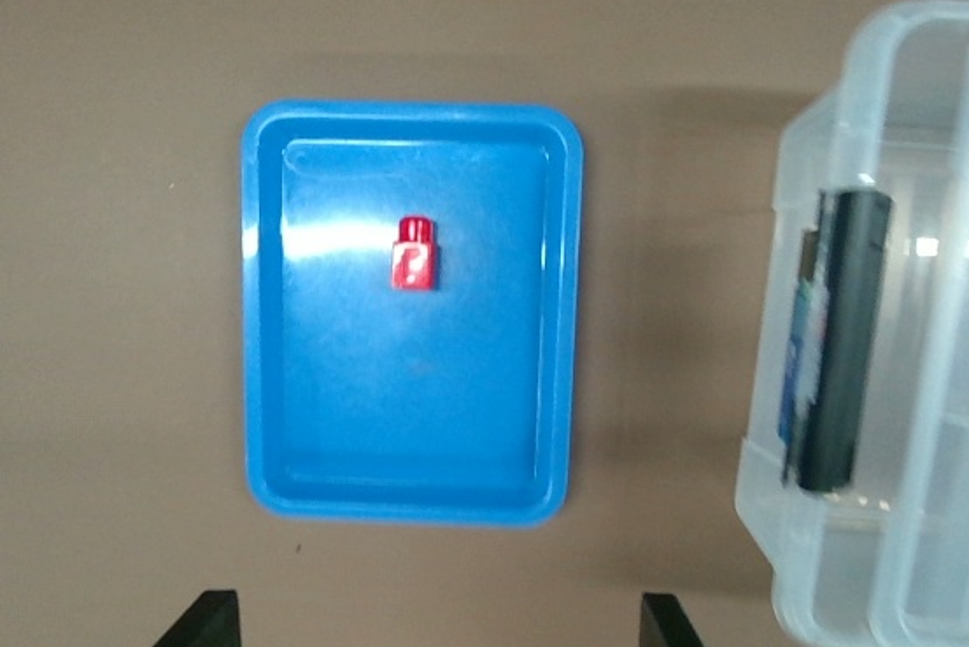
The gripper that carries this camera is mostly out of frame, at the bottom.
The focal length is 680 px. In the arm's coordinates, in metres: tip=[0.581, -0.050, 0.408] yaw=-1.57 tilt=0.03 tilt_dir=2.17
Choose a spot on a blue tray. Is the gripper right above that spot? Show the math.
Blue tray: pixel (403, 404)
Spot straight below the gripper: (481, 398)
Offset right in the picture ≈ -0.066 m
Offset up in the picture ≈ -0.004 m
Picture right, in the arm's axes = (cos(yaw), sin(yaw)) = (cos(-1.57), sin(-1.57)) = (0.001, -1.000)
Picture up, in the arm's axes = (-sin(yaw), cos(yaw)) = (1.000, 0.001)
Move = offset right * picture right + offset up * picture up = -0.066 * (0.001, -1.000) + (-0.004) * (1.000, 0.001) = (-0.004, 0.066) m
Target = tip + move = (0.581, -0.050) + (-0.004, 0.066) = (0.577, 0.016) m
Distance to move = sqrt((-0.004)^2 + 0.066^2) = 0.066 m
Lined up (within 0.02 m)? 0.066 >= 0.02, so no
